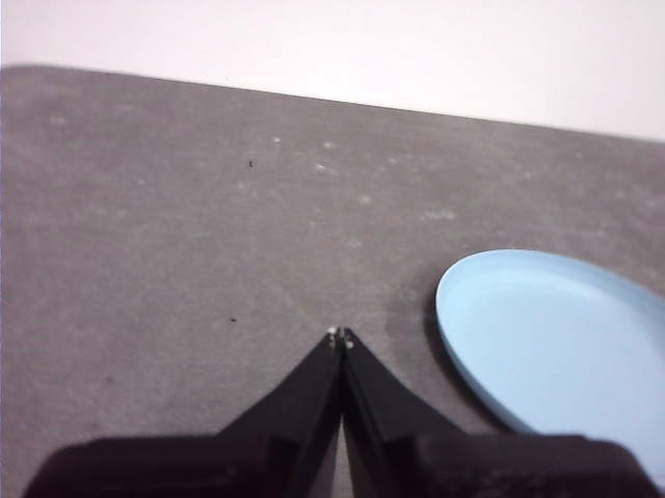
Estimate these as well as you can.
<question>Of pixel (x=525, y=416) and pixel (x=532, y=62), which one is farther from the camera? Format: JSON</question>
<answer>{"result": "pixel (x=532, y=62)"}</answer>
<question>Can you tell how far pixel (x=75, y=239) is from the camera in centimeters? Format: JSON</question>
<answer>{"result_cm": 34.7}</answer>
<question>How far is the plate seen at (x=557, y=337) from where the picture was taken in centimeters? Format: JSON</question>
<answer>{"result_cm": 34.1}</answer>
